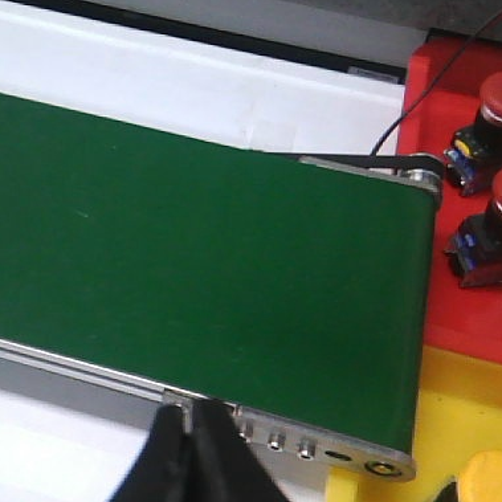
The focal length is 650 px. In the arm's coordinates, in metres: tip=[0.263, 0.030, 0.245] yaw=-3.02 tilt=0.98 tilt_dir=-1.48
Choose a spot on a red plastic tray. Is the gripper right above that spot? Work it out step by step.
Red plastic tray: pixel (500, 323)
Where the gripper would land: below the picture
Gap right in the picture: about 0.191 m
Gap up in the picture: about 0.161 m
Picture right, in the arm's axes = (cos(yaw), sin(yaw)) = (cos(-3.02), sin(-3.02)) = (-0.993, -0.121)
Picture up, in the arm's axes = (-sin(yaw), cos(yaw)) = (0.121, -0.993)
Move = gap right * picture right + gap up * picture up = 0.191 * (-0.993, -0.121) + 0.161 * (0.121, -0.993) = (-0.170, -0.183) m
Target = tip + move = (0.263, 0.030) + (-0.170, -0.183) = (0.093, -0.153) m
Length of the move = sqrt((-0.170)^2 + (-0.183)^2) = 0.250 m
Lined up (within 0.02 m)? 0.250 >= 0.02, so no
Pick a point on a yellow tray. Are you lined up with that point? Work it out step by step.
Yellow tray: pixel (478, 404)
Where the gripper would land: below the picture
Gap right in the picture: about 0.166 m
Gap up in the picture: about 0.111 m
Picture right, in the arm's axes = (cos(yaw), sin(yaw)) = (cos(-3.02), sin(-3.02)) = (-0.993, -0.121)
Picture up, in the arm's axes = (-sin(yaw), cos(yaw)) = (0.121, -0.993)
Move = gap right * picture right + gap up * picture up = 0.166 * (-0.993, -0.121) + 0.111 * (0.121, -0.993) = (-0.151, -0.130) m
Target = tip + move = (0.263, 0.030) + (-0.151, -0.130) = (0.112, -0.100) m
Length of the move = sqrt((-0.151)^2 + (-0.130)^2) = 0.199 m
Lined up (within 0.02 m)? 0.199 >= 0.02, so no
